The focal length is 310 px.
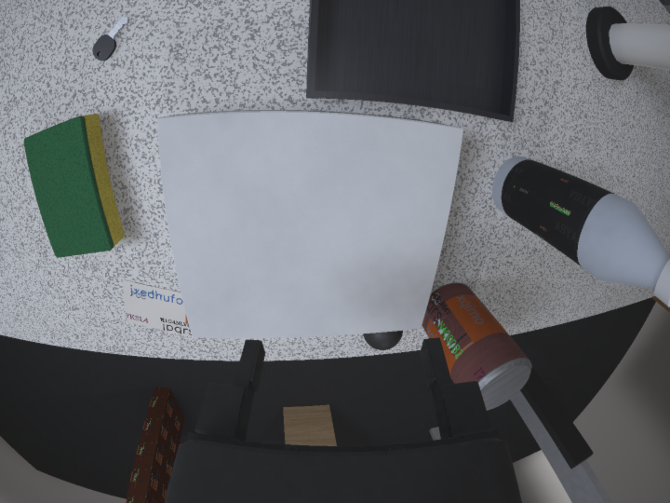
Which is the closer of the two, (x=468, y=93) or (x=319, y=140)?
(x=319, y=140)

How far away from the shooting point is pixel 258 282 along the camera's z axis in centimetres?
20.6

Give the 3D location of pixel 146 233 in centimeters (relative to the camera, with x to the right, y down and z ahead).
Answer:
(-16.3, -1.6, 23.1)

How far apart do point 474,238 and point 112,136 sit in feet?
1.117

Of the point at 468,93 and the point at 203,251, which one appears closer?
the point at 203,251

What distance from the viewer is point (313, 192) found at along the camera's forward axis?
183 millimetres

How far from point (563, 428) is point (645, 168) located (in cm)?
114.2

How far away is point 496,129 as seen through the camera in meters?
0.236

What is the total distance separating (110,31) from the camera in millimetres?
149

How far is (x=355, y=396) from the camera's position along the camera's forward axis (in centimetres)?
183.8

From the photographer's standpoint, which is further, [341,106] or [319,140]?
[341,106]

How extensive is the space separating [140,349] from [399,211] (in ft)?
1.015

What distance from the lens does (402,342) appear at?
334mm

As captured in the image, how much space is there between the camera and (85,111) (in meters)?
0.173

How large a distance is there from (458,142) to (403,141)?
0.039 m

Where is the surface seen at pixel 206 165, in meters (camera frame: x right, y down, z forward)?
(-0.076, -0.051, 0.165)

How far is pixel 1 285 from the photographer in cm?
21.7
